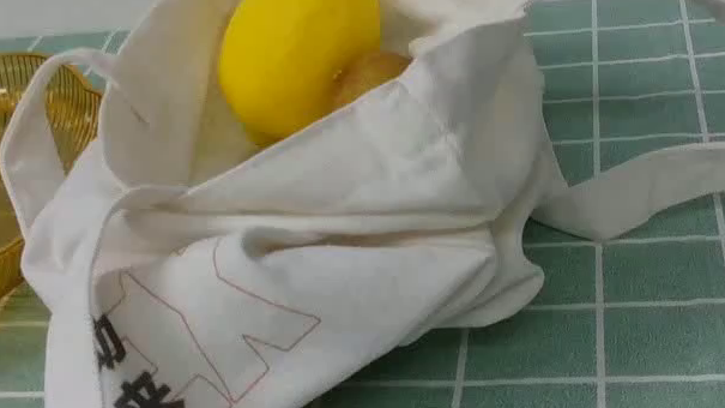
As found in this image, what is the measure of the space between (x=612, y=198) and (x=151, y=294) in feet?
0.56

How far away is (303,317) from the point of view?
0.950 feet

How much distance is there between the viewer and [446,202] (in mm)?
310

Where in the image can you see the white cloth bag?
[324,256]

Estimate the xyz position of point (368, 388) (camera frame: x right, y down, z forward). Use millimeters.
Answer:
(2, 57, 335)

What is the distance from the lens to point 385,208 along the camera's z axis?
310 millimetres

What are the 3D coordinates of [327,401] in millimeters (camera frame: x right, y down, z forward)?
(-11, 60, 332)

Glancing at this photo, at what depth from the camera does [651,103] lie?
0.46 m

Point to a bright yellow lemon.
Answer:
[297, 43]

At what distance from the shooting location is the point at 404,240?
314 mm

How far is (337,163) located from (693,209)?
5.88 inches

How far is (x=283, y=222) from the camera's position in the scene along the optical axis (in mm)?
310

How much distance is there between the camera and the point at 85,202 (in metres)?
0.33

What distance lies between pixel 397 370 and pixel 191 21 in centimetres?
16.1

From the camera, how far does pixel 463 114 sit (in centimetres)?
31.2

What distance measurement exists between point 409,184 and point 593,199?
0.325 feet

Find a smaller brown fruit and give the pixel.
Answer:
[368, 78]
